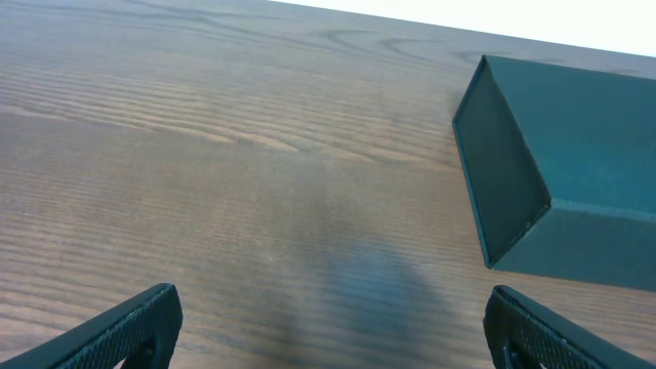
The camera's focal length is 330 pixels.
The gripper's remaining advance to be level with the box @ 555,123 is 17 centimetres.
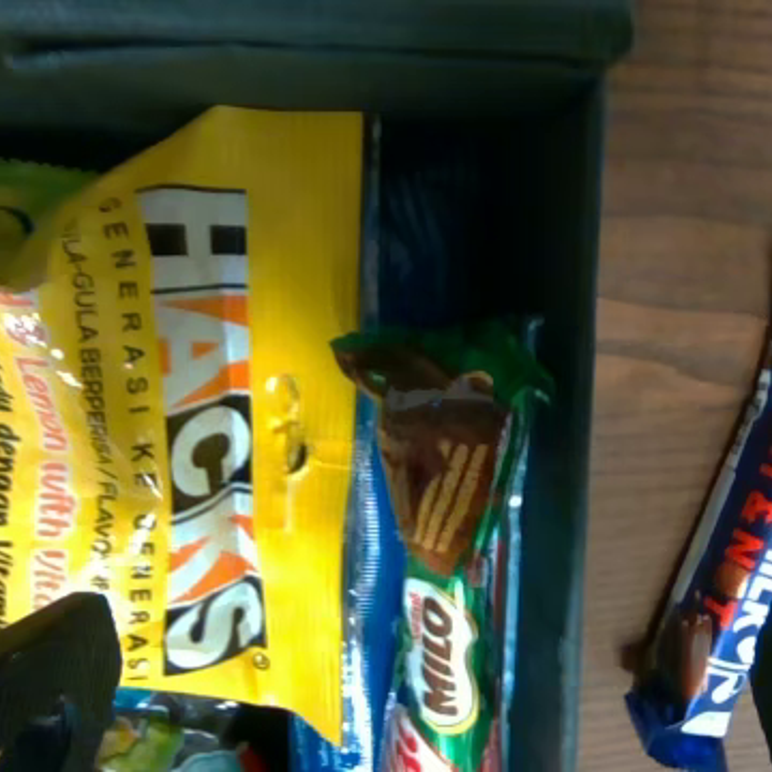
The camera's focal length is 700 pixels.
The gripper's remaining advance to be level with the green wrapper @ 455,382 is 3 centimetres.
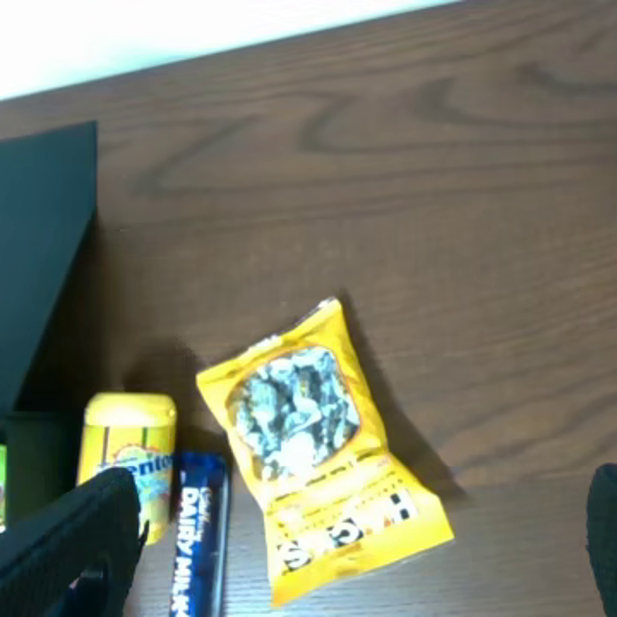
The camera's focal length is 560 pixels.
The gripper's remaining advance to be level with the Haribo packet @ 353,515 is 18 centimetres.
